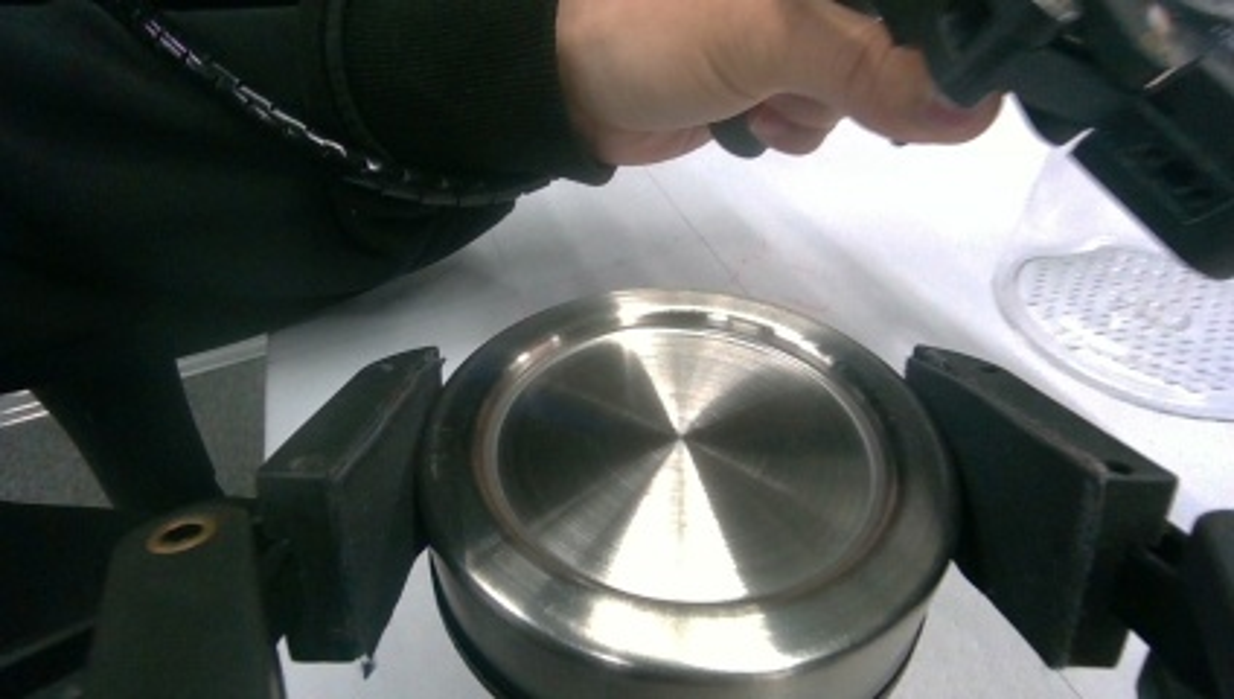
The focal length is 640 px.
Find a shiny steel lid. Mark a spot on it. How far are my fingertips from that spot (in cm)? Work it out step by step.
Where the fingertips would meet: at (666, 385), depth ≈ 11.2 cm
Shiny steel lid: at (688, 482), depth ≈ 7.6 cm
Forward = object depth - fingertip depth = 7.6 - 11.2 = -3.6 cm
Right of the fingertips ≈ 0.0 cm
Down from the fingertips ≈ 0.9 cm
Straight-line distance = √(forward² + right² + down²) = √((-3.6)² + 0.0² + 0.9²) = 3.7 cm
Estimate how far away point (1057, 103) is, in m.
0.114
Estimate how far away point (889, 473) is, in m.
0.077
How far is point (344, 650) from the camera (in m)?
0.066
